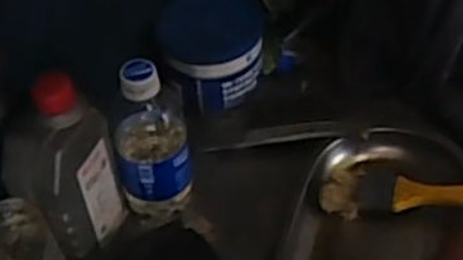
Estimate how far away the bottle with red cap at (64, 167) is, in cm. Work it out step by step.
Opposite edges: (24, 115), (121, 228)
Actual size ≈ 11.7 cm
Size in the image = √((121 − 24)² + (228 − 115)²) = 149 px
Focal length ≈ 780 px
Distance = focal length × actual size ÷ size in the image = 780 × 11.7 ÷ 149 = 61.2 cm
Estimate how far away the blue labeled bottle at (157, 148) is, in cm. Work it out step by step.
Opposite edges: (139, 58), (161, 216)
Actual size ≈ 13.5 cm
Size in the image = √((161 − 139)² + (216 − 58)²) = 160 px
Distance = focal length × actual size ÷ size in the image = 780 × 13.5 ÷ 160 = 65.8 cm
